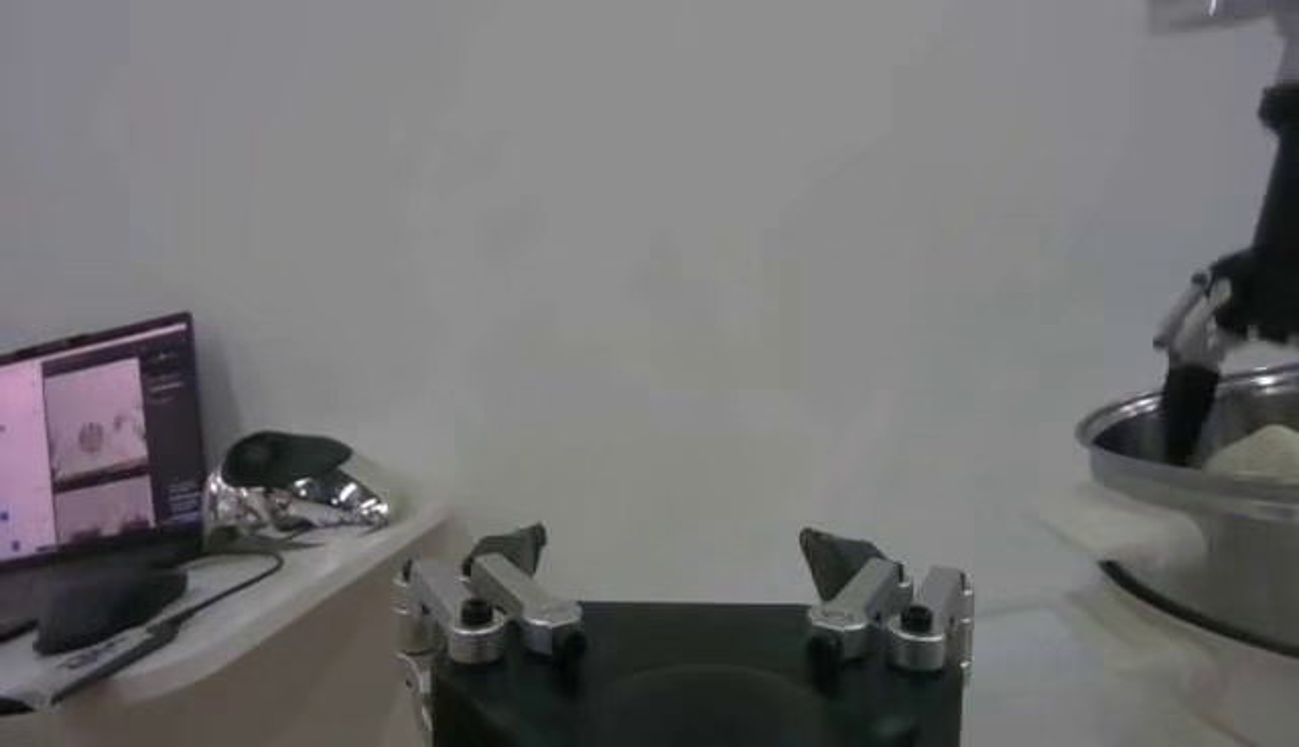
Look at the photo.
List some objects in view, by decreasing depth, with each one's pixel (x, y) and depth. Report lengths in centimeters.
- laptop: [104, 463]; 80.0 cm
- black and silver device: [266, 482]; 70.1 cm
- black computer mouse: [88, 612]; 45.9 cm
- black cable: [1115, 571]; 36.0 cm
- silver metal pot: [1247, 579]; 28.3 cm

